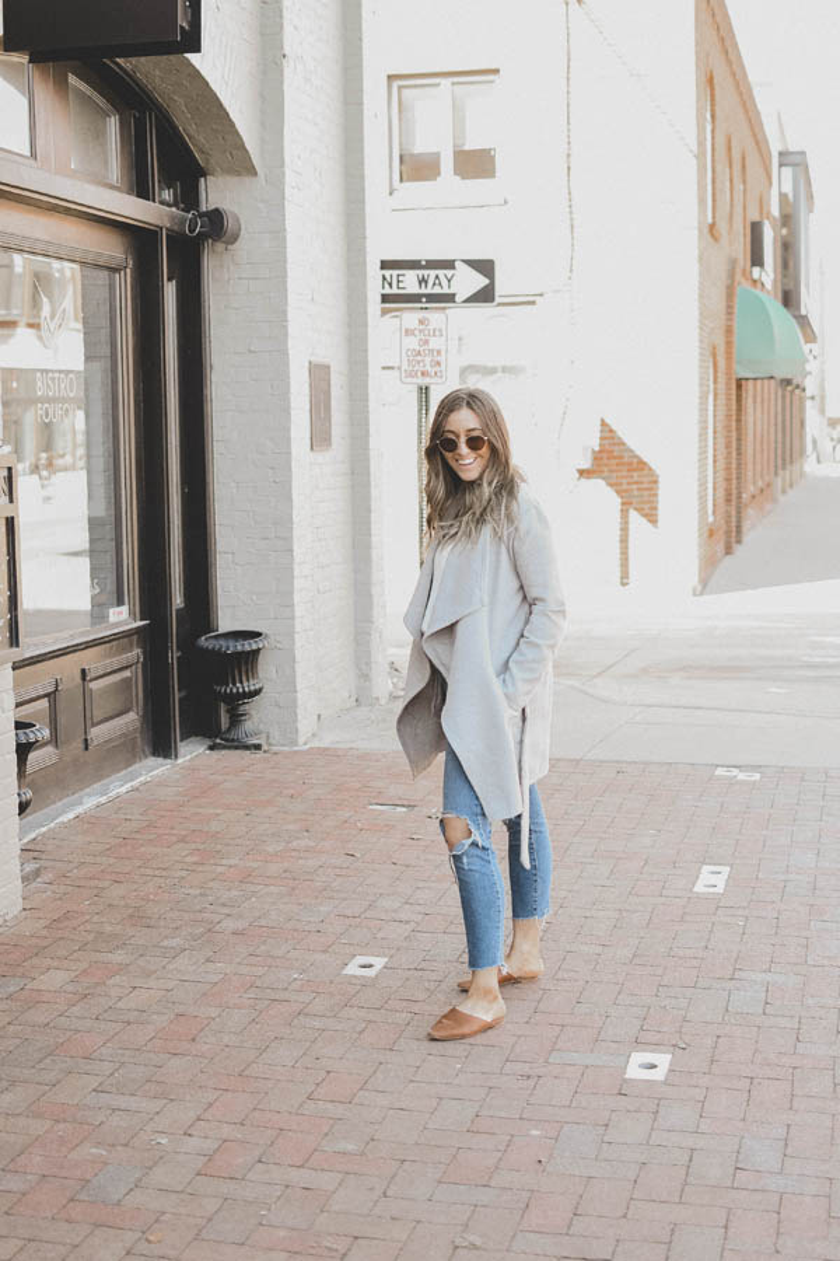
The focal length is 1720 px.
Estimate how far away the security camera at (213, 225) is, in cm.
902.3
